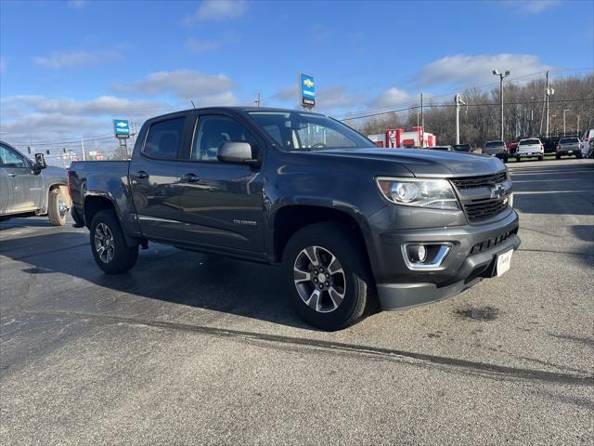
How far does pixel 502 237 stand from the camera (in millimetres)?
3758

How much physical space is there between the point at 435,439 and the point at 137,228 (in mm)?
4240

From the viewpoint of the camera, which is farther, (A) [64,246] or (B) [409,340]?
(A) [64,246]

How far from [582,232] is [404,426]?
610cm

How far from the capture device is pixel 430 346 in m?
3.50

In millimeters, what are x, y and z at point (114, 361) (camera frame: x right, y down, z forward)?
(-1395, 1061, 3586)

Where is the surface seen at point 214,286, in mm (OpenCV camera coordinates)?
(-957, 741, 5465)

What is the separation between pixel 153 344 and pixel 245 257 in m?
1.12

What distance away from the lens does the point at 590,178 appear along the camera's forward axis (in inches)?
661

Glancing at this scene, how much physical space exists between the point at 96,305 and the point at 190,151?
195cm

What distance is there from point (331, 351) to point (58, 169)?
428 inches

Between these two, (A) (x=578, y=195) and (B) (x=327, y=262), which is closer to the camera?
(B) (x=327, y=262)

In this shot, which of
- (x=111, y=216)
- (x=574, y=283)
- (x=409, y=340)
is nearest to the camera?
(x=409, y=340)

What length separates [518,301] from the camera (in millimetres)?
4312

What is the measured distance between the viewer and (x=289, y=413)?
273cm

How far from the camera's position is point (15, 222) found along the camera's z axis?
45.6ft

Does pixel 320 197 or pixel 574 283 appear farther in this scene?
pixel 574 283

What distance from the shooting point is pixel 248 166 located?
4.22m

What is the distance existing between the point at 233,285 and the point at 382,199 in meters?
2.68

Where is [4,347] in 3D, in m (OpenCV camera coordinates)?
(-2.54, 1.07, 4.07)

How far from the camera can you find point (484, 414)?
8.50 ft

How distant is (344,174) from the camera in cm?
352

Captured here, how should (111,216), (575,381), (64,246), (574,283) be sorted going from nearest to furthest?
(575,381) → (574,283) → (111,216) → (64,246)
